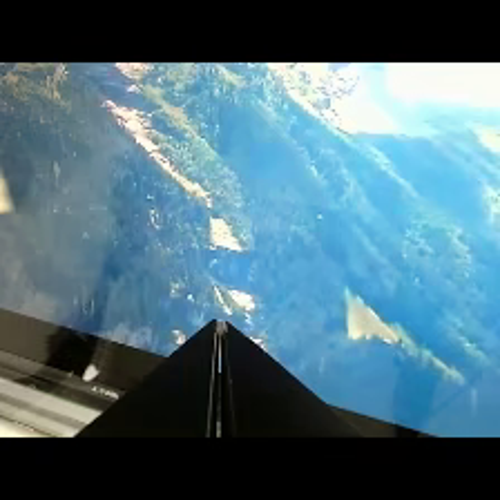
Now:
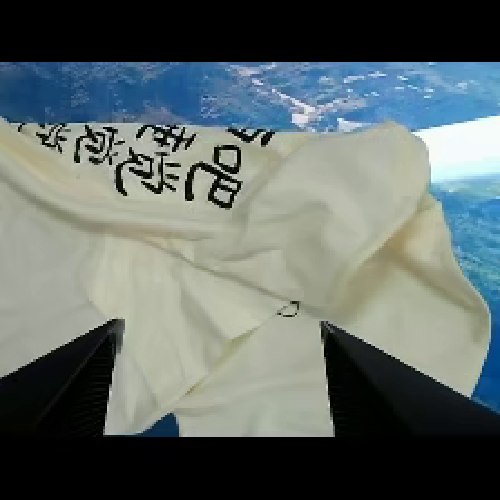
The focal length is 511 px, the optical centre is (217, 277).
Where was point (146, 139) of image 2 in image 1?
out of view
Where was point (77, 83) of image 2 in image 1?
out of view
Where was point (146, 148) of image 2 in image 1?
out of view
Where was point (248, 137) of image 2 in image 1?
out of view
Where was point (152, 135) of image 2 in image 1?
out of view
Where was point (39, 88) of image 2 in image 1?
out of view
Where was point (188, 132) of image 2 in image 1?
out of view
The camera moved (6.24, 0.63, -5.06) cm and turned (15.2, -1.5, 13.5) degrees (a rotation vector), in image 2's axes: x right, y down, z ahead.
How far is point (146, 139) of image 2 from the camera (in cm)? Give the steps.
In image 1: out of view, so can't triangulate
Depth ≈ 53.5 cm
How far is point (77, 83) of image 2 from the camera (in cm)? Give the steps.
In image 1: out of view, so can't triangulate
Depth ≈ 62.0 cm
